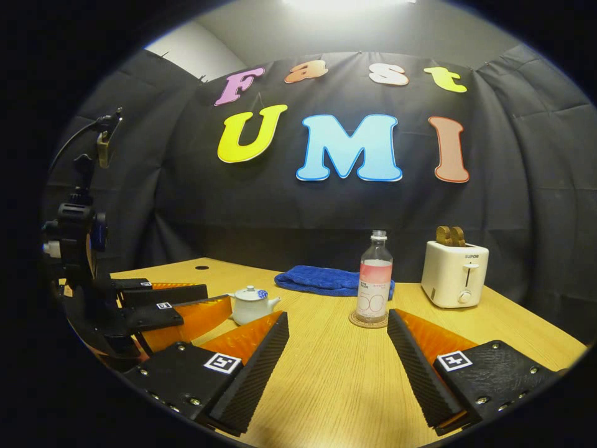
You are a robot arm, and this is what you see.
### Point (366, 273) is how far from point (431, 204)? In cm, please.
A straight line from point (431, 204) to point (366, 273) would be 41.8 cm long.

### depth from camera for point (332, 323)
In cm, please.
From the lens, point (332, 323) is about 33.1 cm away.

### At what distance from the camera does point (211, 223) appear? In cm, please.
Measured from the camera, point (211, 223) is 79.3 cm away.

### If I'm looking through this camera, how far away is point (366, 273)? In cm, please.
Looking through the camera, point (366, 273) is about 31.8 cm away.

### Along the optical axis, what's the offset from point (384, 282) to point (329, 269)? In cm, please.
The camera's distance to point (329, 269) is greater than its distance to point (384, 282) by 33.9 cm.

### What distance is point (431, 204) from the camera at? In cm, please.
As far as I can tell, point (431, 204) is 53.6 cm from the camera.

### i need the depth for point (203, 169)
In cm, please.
The distance from the camera to point (203, 169) is 78.3 cm.

